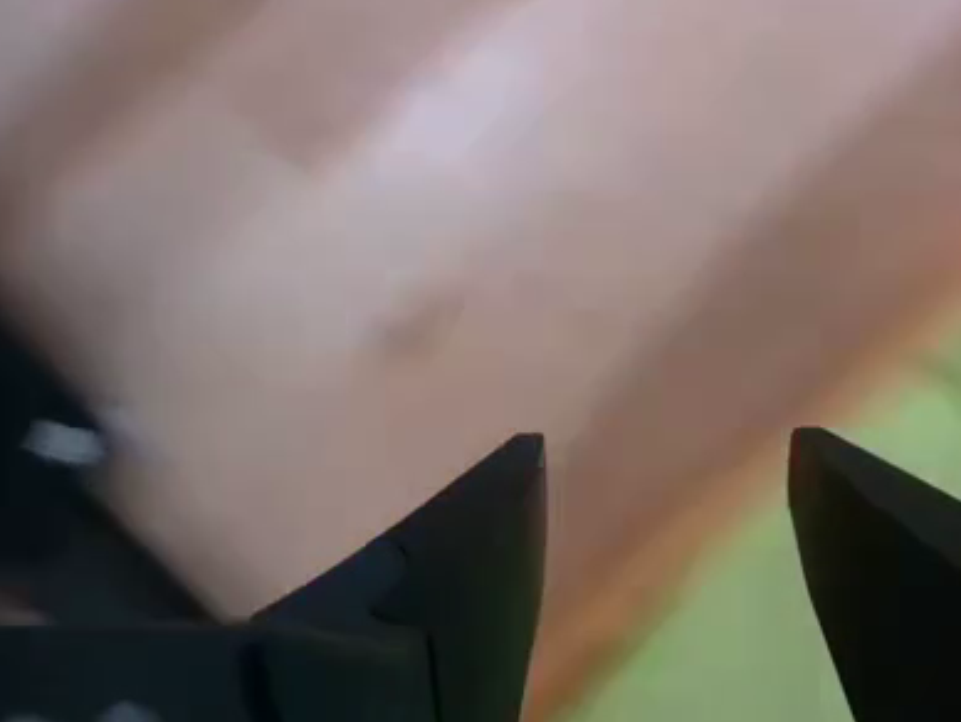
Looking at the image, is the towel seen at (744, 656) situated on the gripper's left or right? right
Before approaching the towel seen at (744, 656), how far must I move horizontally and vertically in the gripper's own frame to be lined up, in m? right 0.034, down 0.112
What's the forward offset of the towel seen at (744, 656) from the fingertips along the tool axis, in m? 0.087
